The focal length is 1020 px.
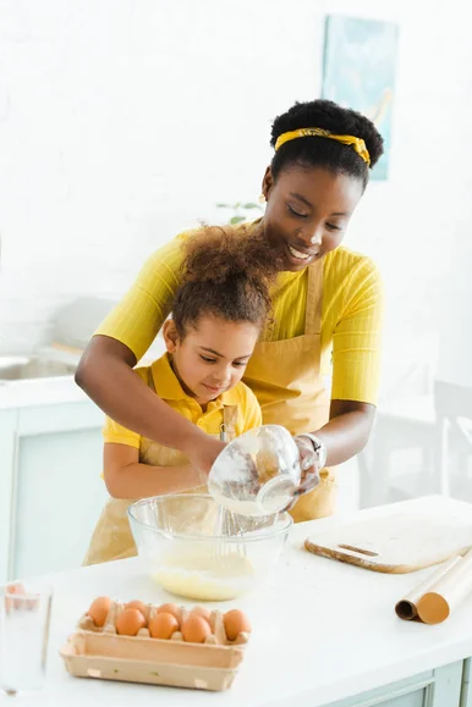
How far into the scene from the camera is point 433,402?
4.18m

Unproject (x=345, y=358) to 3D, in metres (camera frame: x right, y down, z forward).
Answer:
(0.20, 0.01, 1.87)

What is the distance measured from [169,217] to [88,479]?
107cm

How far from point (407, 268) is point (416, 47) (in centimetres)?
90

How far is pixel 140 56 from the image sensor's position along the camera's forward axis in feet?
11.2

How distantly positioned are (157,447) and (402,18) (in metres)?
2.88

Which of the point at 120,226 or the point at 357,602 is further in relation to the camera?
the point at 120,226

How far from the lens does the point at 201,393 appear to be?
177 centimetres

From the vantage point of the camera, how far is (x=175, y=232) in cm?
360

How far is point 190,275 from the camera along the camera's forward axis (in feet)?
5.77

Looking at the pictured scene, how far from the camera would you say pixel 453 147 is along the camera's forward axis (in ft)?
14.3

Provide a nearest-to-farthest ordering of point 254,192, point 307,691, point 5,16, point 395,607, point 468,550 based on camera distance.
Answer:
point 307,691 < point 395,607 < point 468,550 < point 5,16 < point 254,192

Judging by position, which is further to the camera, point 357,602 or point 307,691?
point 357,602

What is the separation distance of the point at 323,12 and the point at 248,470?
9.56 feet

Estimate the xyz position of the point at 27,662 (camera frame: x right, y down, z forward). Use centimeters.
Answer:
(-23, 34, 112)

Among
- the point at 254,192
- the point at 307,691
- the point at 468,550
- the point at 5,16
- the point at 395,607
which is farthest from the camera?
the point at 254,192

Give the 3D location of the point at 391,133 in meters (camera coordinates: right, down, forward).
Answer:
(0.64, -0.90, 4.16)

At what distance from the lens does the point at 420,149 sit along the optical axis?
4.25 m

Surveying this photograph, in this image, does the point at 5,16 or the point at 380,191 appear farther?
the point at 380,191

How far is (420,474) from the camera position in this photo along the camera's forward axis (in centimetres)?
422

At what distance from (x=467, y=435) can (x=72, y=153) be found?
73.9 inches

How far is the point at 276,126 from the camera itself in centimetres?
184

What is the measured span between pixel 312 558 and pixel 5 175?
195 cm
